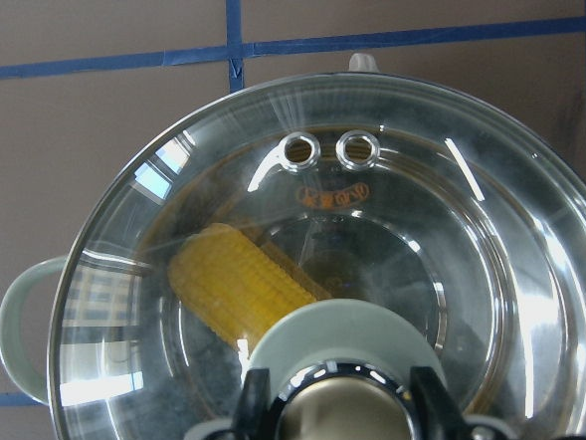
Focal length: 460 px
Query: point x=350, y=321 or point x=342, y=273 nearer to camera
Reply in plain English.
Result: Point x=350, y=321 is the nearer one.
Query: Camera distance of point x=110, y=118? Reply in plain English.
Result: Close to 32.8cm.
Query: What's the camera's distance to point x=163, y=136? Reply in plain English.
Result: Around 19.4cm.
Query: how far away is point x=0, y=428 from the camera in this shot
Reply in plain English.
Result: That's 34.7cm.
Query: Tell me the distance between point x=39, y=269 and point x=0, y=428. Reply in plain English.
Result: They're about 21.0cm apart.
Query: camera to point x=39, y=269 distance pls
Reply in plain English.
Result: It's 21.8cm away.
Query: How far away does point x=365, y=180 sit from the point where this was shot? Reply in plain English.
Result: Somewhere near 25.4cm.
